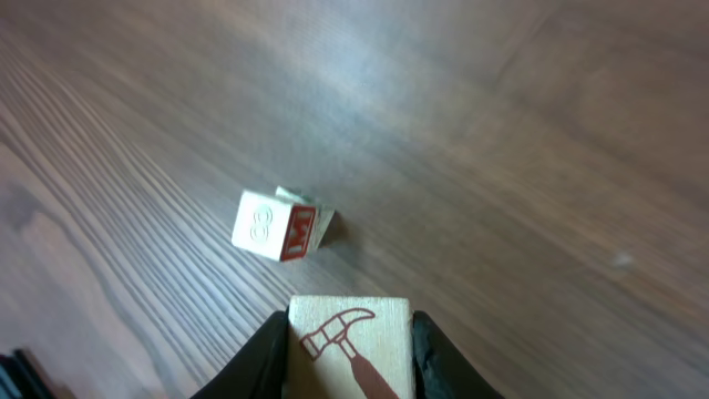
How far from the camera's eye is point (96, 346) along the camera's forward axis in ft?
0.994

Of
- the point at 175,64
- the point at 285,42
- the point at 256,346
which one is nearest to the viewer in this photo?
the point at 256,346

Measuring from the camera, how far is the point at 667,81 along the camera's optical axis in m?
0.180

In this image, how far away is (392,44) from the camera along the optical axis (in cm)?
22.8

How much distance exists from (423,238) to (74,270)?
30.7cm

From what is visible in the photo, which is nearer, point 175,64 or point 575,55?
point 575,55

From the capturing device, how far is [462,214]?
209mm

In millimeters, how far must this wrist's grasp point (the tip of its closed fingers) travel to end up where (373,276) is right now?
132

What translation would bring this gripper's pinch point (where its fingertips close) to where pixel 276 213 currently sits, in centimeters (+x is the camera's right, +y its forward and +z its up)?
(-3.7, 8.6, 2.7)

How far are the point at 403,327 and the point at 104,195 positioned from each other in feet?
1.037

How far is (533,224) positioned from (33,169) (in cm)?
42.9

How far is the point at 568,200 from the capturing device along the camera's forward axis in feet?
0.629

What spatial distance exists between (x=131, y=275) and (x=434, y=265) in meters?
0.244

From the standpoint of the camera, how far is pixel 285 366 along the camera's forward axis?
8.4 cm

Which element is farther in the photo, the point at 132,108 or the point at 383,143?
the point at 132,108

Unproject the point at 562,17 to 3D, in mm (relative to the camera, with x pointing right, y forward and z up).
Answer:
(117, 197, 100)

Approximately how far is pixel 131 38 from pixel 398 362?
1.128ft

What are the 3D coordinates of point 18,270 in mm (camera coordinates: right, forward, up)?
(-319, 342, -70)

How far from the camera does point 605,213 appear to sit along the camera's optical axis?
0.610 ft

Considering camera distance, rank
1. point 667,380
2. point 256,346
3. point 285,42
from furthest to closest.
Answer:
point 285,42, point 667,380, point 256,346

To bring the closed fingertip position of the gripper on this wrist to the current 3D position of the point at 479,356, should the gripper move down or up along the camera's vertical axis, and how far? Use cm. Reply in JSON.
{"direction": "down", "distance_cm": 5.5}

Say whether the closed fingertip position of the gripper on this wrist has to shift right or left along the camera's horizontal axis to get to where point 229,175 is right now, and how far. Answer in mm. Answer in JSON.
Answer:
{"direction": "left", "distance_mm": 89}

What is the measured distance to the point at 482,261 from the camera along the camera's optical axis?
204 millimetres

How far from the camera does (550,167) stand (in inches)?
7.69

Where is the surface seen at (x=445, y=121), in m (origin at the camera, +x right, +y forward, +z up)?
(0.057, 0.215, 0.046)

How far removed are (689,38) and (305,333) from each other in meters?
0.231
